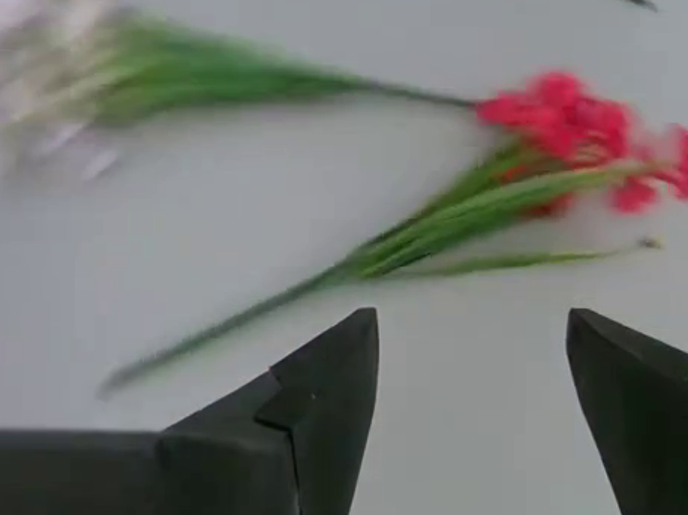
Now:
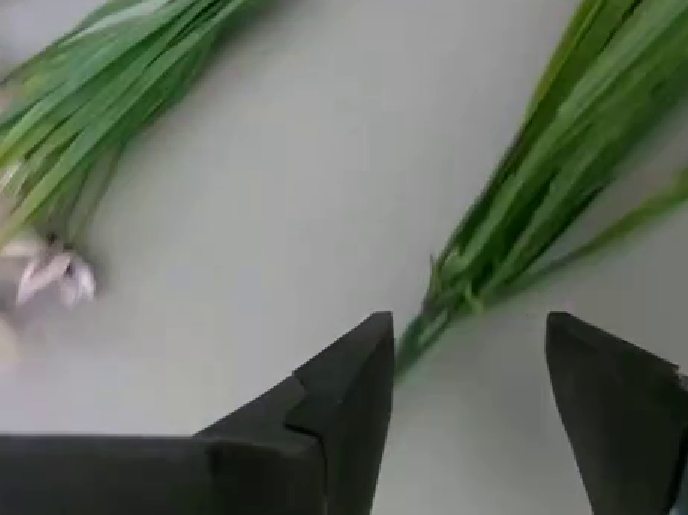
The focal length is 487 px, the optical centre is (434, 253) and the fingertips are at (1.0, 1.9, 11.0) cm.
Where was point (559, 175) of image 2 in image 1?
[419, 239]
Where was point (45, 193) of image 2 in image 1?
[123, 99]
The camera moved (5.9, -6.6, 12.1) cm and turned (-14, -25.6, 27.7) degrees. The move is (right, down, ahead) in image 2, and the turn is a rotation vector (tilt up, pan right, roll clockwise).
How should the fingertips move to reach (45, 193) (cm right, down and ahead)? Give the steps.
In image 1: (123, 99)
Lens distortion: small
Without the rotation = (123, 99) rotated by (14, 25.6, -27.7) degrees = (302, 103)
Disparity in x = 302 − 45 = 257 px
Pixels from centre = 302 − 434 = -132 px
Depth = (focal length × move right − pixels from centre × move ahead) ÷ disparity = (487 × 5.9 − (-132) × 12.1) ÷ 257 = (2873.3 − (-1597.2)) ÷ 257 = 4470.5 ÷ 257 = 17.4 cm
Right of the camera ≈ -14.1 cm
Down from the camera ≈ -2.2 cm
Offset = (right, down, depth) − fingertips = (-14.1, -2.2, 17.4) − (1.0, 1.9, 11.0) = (-15.1, -4.1, 6.4) cm
Would closing now pinch that exact spot? no
